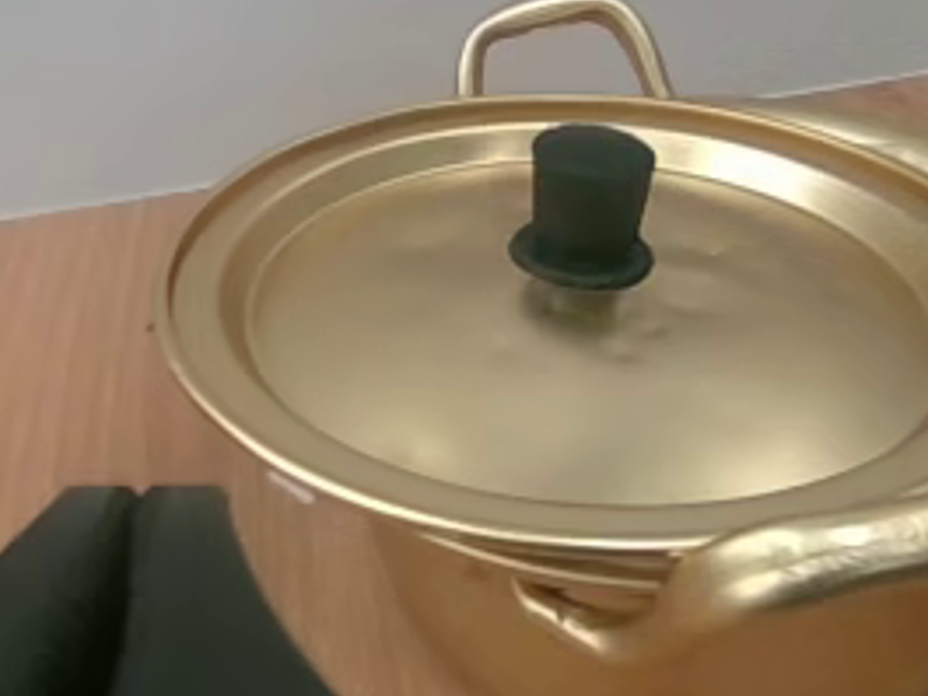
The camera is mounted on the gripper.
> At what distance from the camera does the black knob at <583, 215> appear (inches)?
About 10.1 in.
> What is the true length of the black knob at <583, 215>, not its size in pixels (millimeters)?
About 34 mm.
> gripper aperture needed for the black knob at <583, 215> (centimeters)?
About 2.1 cm.
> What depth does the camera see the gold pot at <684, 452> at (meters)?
About 0.226 m.
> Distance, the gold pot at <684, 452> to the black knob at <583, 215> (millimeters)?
About 51 mm.
